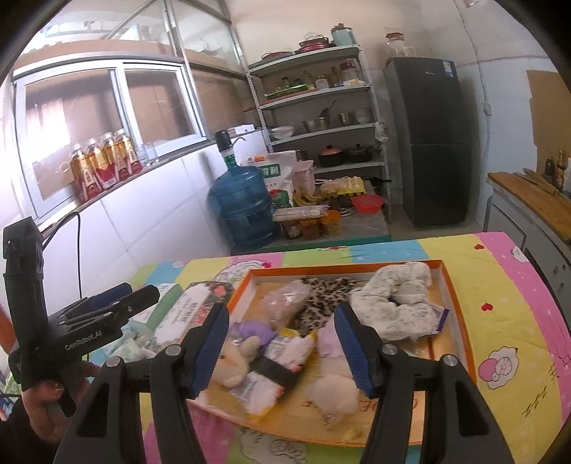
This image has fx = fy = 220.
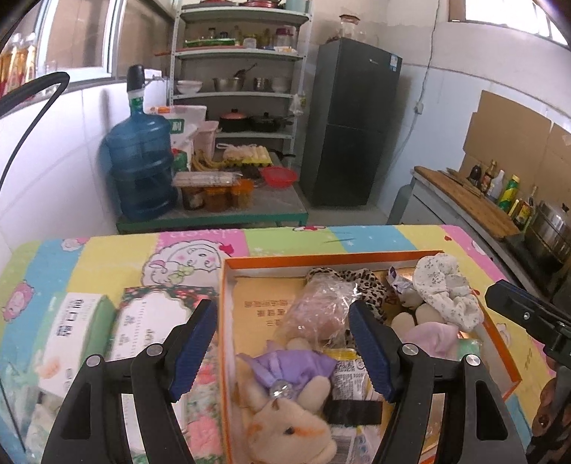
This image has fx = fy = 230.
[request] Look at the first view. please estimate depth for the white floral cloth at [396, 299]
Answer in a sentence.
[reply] The distance between the camera and the white floral cloth at [396, 299] comes out to 19.7 centimetres.
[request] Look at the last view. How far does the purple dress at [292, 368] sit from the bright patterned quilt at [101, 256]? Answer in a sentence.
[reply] The estimated distance from the purple dress at [292, 368] to the bright patterned quilt at [101, 256] is 28.2 centimetres.
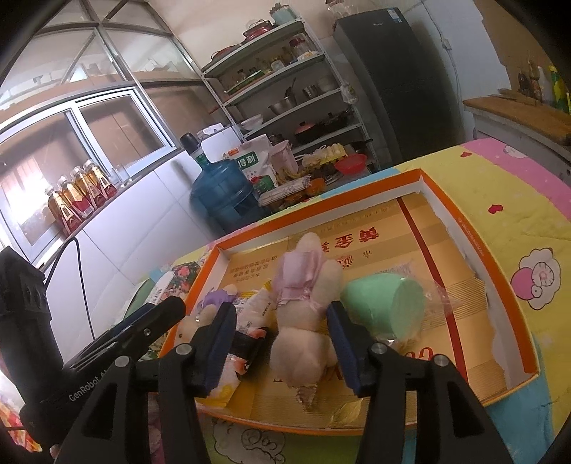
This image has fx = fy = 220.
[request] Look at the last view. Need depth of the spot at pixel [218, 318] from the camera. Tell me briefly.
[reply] The spot at pixel [218, 318] sits 10.2 centimetres from the camera.
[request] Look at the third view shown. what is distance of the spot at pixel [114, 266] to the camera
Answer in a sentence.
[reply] The camera is separated from the spot at pixel [114, 266] by 54.7 centimetres.
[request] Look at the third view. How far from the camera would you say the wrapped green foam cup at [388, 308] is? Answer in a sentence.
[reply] Measured from the camera, the wrapped green foam cup at [388, 308] is 10.2 centimetres away.
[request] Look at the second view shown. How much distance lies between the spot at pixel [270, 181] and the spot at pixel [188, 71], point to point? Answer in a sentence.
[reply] The spot at pixel [188, 71] lies at a distance from the spot at pixel [270, 181] of about 143.8 centimetres.
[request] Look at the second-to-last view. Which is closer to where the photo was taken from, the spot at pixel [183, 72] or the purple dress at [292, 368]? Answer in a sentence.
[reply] In the depth comparison of the spot at pixel [183, 72] and the purple dress at [292, 368], the closer one is the purple dress at [292, 368].
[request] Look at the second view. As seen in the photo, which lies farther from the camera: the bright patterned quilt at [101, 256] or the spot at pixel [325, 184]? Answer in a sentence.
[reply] Of the pair the bright patterned quilt at [101, 256] and the spot at pixel [325, 184], the one farther out is the spot at pixel [325, 184].
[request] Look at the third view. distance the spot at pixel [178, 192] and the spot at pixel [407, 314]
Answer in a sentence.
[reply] The estimated distance from the spot at pixel [407, 314] to the spot at pixel [178, 192] is 103.8 centimetres.
